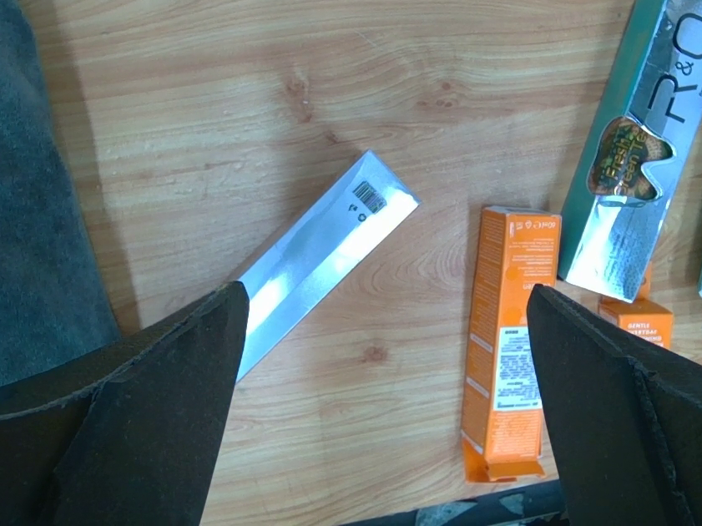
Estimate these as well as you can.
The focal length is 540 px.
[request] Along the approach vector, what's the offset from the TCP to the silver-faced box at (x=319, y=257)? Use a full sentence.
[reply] Depth-wise, along the approach, the silver-faced box at (x=319, y=257) lies in front of the fingers by 8.9 centimetres.
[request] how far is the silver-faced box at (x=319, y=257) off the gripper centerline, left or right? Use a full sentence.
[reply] Laterally, the silver-faced box at (x=319, y=257) lies away from the gripper tips by 3.7 centimetres left.
